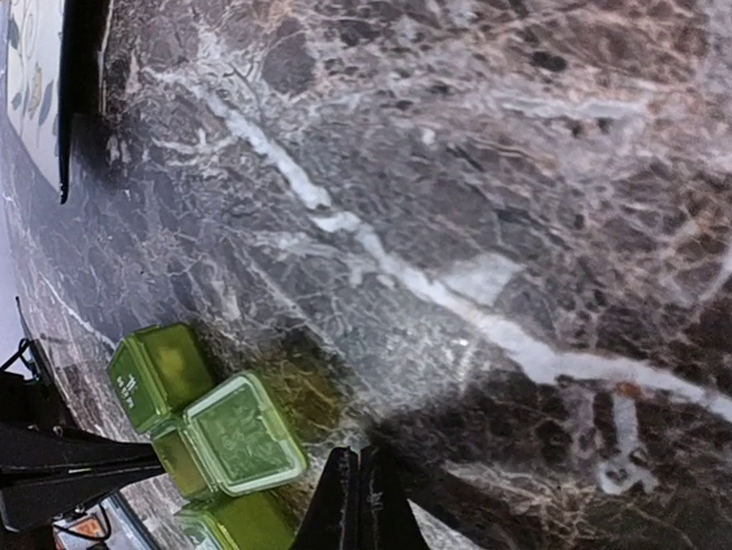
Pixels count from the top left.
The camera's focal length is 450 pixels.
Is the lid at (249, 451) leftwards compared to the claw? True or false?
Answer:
true
